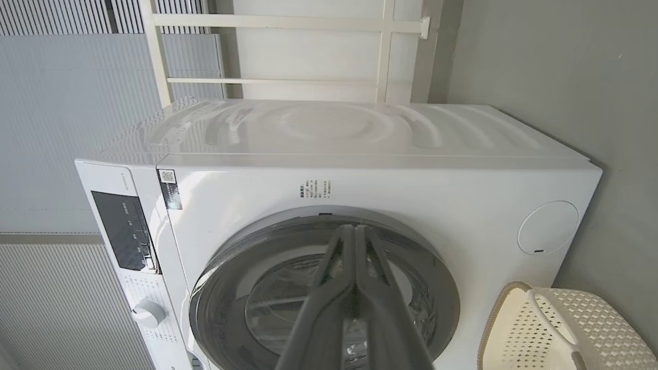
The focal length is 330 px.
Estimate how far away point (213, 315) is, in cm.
53.2
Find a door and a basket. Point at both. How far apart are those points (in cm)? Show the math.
Door: pixel (213, 302), depth: about 51.6 cm
Basket: pixel (585, 355), depth: about 38.1 cm
Offset in the image plane: about 49.6 cm
Depth offset = 51.6 - 38.1 = 13.5 cm
Total distance = sqrt(offset in the image plane^2 + depth offset^2) = sqrt(49.6^2 + 13.5^2) = 51.4 cm
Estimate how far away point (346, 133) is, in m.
0.571
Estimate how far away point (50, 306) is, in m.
1.447
